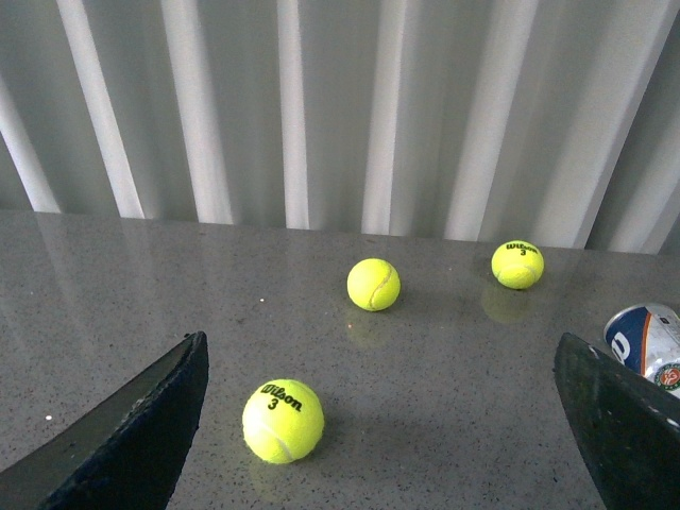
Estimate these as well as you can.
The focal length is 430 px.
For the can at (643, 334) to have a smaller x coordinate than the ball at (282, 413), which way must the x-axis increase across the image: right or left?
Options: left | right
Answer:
left
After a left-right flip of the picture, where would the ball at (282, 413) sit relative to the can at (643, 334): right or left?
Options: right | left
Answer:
right
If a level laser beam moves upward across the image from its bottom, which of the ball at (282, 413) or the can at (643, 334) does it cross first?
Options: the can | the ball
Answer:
the ball
